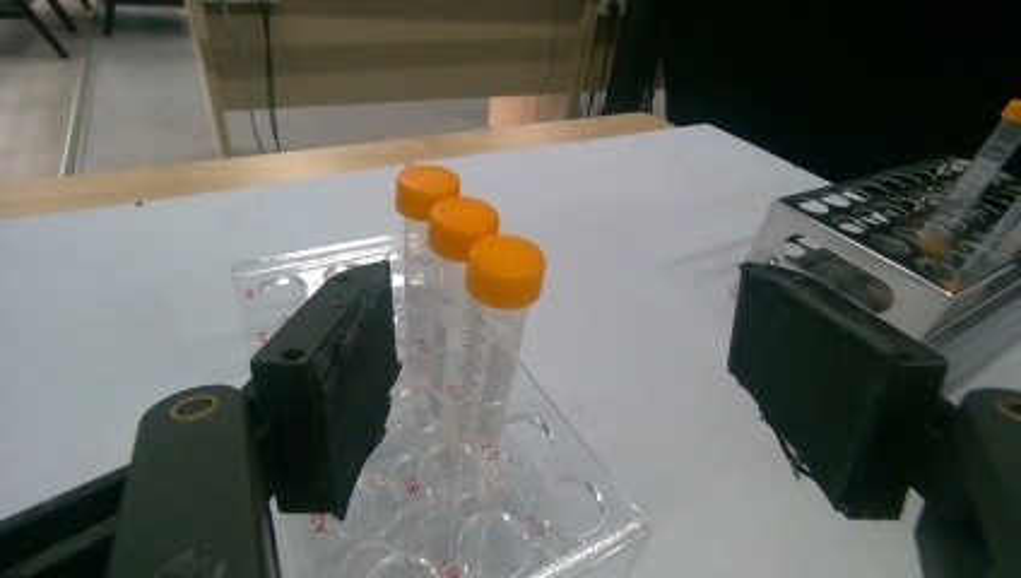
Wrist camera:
Which of the cap at 504,270 or the slanted tube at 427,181 leaves more empty space between itself and the top of the image?

the cap

When a scanner sweeps this picture from top to bottom, does it reach the cap at 504,270 later than the slanted tube?

yes

